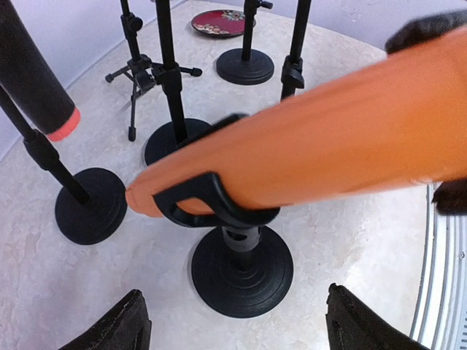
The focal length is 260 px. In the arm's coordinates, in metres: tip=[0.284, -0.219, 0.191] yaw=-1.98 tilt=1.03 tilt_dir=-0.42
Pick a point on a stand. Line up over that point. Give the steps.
Stand: at (245, 65)
Going straight down, the gripper lands at: (234, 316)
Error right in the picture ≈ 0.027 m
Error up in the picture ≈ 0.406 m
Picture right, in the arm's axes = (cos(yaw), sin(yaw)) = (cos(-1.98), sin(-1.98)) = (-0.398, -0.917)
Picture up, in the arm's axes = (-sin(yaw), cos(yaw)) = (0.917, -0.398)
Move = error right × picture right + error up × picture up = 0.027 × (-0.398, -0.917) + 0.406 × (0.917, -0.398) = (0.362, -0.186) m
Target = tip + move = (0.284, -0.219) + (0.362, -0.186) = (0.646, -0.405) m
Length of the move = √(0.362² + (-0.186)²) = 0.407 m
Lined up before moving (within 0.02 m)? 0.407 ≥ 0.02, so no
